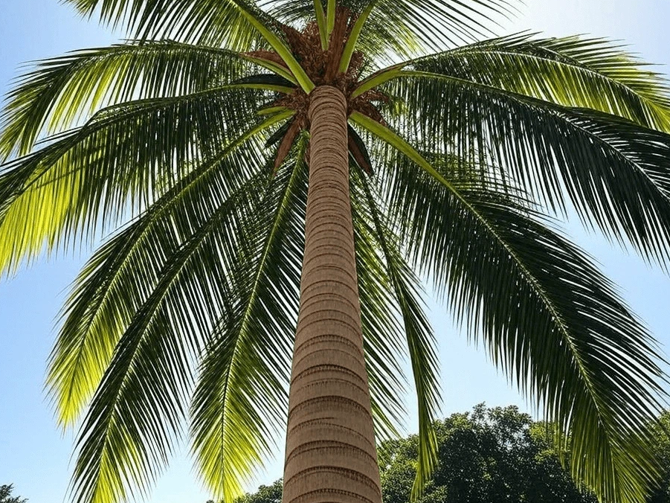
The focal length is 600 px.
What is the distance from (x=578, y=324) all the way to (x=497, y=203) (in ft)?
4.73

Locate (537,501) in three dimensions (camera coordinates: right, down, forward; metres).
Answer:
(7.97, 9.86, 23.83)

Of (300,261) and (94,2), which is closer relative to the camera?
(94,2)

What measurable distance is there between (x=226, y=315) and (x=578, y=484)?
3941mm

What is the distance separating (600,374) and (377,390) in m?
2.81

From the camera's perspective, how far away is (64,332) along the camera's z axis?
20.8ft

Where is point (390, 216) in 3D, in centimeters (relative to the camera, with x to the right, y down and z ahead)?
(66, -42, 714)

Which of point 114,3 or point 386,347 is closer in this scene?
point 114,3

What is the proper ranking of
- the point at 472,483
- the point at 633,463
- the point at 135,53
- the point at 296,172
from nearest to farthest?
the point at 633,463 < the point at 135,53 < the point at 296,172 < the point at 472,483

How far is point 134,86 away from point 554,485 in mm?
23611

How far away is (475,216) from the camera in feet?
19.8

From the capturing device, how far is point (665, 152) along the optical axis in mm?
4576

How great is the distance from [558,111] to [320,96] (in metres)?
2.05

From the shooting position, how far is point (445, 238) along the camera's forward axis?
6.27m

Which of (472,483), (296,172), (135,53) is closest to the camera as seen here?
(135,53)

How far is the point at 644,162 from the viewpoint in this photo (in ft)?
15.3

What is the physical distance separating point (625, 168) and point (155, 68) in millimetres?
4672

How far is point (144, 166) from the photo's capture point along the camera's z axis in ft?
19.9

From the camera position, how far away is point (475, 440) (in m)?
26.4

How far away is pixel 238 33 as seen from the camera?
6.85m

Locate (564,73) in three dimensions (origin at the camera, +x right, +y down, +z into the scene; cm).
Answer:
(243, -189, 642)

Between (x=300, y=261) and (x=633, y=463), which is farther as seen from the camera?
(x=300, y=261)

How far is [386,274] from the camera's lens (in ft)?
25.1
